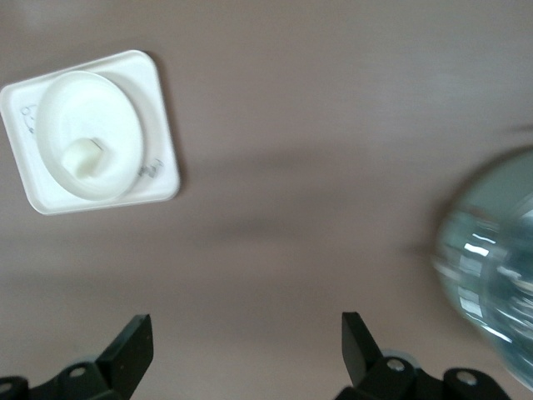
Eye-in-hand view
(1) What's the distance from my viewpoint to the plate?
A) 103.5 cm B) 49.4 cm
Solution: B)
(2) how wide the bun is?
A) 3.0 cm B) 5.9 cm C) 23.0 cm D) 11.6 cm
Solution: B)
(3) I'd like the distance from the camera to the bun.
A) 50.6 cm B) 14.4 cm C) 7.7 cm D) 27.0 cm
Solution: A)
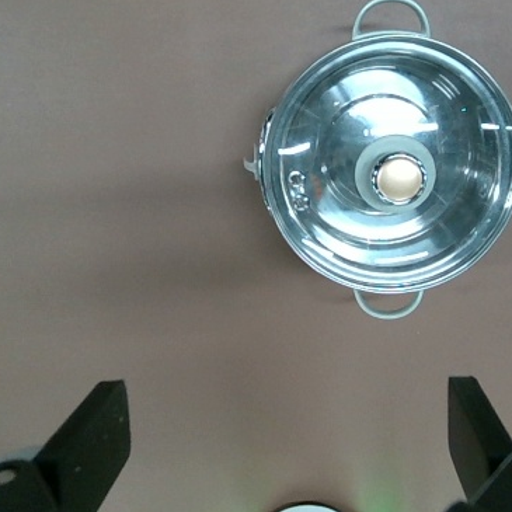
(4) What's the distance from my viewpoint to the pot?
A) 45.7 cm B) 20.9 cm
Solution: A)
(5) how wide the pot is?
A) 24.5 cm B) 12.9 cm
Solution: A)
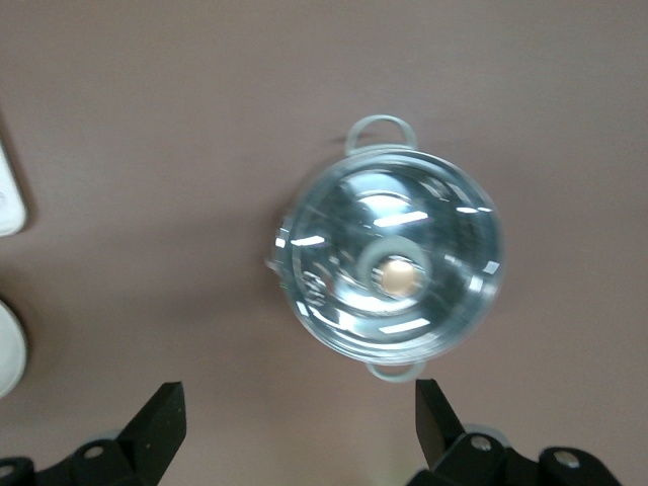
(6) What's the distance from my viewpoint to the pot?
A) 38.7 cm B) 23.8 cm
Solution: A)
